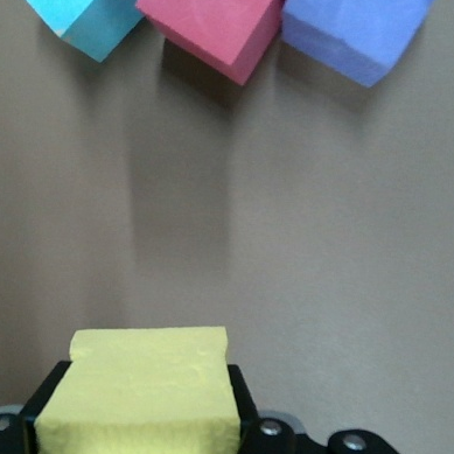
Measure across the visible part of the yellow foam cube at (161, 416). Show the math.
True span: about 5.6 cm
Endpoints: (39, 416), (237, 416)
Apparent span = 237 - 39 = 198 px
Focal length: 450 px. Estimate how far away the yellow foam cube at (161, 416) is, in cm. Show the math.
Depth = focal length * true span / apparent span = 450 * 5.6 / 198 = 12.7 cm
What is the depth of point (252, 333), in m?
0.297
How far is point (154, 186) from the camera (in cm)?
29.8
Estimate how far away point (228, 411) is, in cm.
12.7
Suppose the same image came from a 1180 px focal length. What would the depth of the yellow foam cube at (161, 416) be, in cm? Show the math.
Depth = focal length * true span / apparent span = 1180 * 5.6 / 198 = 33.4 cm
